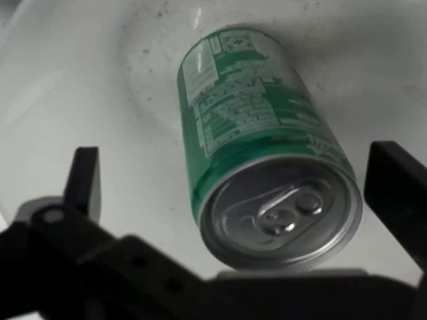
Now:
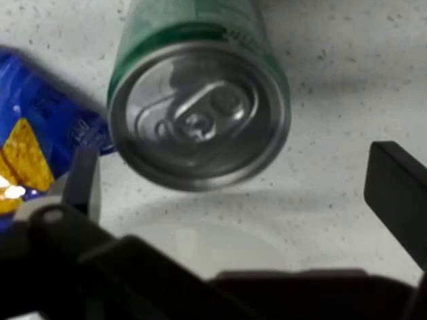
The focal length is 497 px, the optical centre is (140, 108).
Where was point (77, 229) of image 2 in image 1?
on the gripper
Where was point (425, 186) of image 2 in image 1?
on the gripper
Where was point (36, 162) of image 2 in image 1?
out of view
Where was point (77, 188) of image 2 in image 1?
on the gripper
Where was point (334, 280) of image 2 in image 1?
on the gripper
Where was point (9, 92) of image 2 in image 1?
out of view
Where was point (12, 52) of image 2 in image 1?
out of view
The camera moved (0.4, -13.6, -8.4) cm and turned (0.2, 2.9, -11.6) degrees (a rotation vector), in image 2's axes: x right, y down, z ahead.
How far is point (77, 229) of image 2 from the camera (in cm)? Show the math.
Match in image 1: it moves with the camera, so can't triangulate
Depth by eye ≈ 10.6 cm
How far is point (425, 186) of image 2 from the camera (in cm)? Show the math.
Match in image 1: it moves with the camera, so can't triangulate
Depth by eye ≈ 12.6 cm
